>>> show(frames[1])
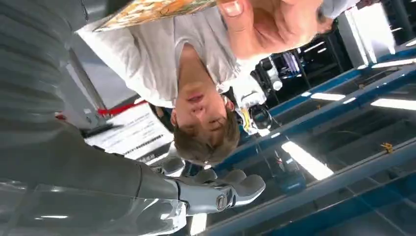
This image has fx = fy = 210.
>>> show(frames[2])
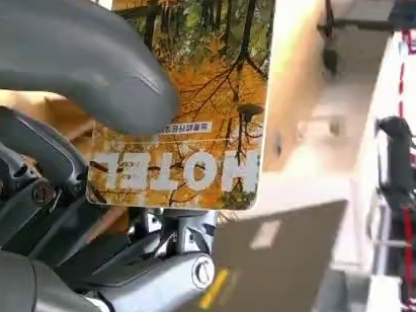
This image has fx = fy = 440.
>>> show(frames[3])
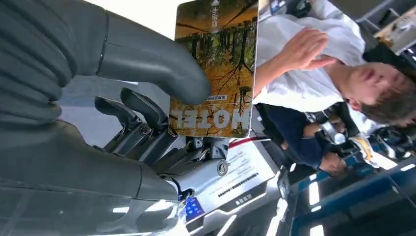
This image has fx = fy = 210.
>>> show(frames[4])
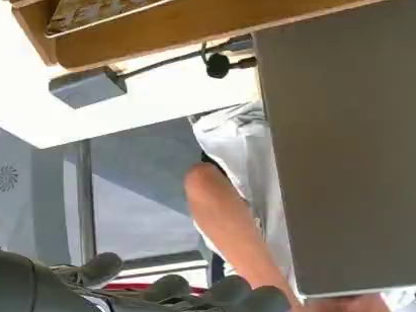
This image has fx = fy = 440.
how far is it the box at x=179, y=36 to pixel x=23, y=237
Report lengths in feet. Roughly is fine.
approximately 4 feet
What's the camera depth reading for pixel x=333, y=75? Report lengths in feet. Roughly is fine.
approximately 1 foot
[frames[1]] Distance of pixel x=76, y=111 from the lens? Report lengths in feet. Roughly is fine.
approximately 4 feet
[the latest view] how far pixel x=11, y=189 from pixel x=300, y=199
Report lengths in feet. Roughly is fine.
approximately 4 feet
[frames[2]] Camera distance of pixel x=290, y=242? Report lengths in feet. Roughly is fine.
approximately 2 feet
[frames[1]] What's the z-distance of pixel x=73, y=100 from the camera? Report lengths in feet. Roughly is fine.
approximately 4 feet
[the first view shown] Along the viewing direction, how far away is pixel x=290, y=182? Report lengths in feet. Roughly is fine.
approximately 6 feet
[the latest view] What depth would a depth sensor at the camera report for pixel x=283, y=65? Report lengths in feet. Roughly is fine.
approximately 1 foot
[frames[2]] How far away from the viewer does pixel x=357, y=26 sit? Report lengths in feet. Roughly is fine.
approximately 6 feet
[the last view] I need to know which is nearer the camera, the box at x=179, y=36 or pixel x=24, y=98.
the box at x=179, y=36
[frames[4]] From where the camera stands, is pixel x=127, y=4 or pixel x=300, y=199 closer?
pixel x=127, y=4
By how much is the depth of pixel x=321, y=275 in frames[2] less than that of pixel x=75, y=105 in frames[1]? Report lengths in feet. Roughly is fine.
3 feet
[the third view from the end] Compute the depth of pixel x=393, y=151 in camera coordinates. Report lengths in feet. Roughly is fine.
approximately 3 feet
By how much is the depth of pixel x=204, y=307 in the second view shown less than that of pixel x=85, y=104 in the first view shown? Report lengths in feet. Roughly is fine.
3 feet
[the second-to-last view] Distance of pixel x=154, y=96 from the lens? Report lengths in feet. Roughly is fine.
approximately 5 feet
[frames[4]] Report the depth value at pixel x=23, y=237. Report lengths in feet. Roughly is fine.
approximately 4 feet
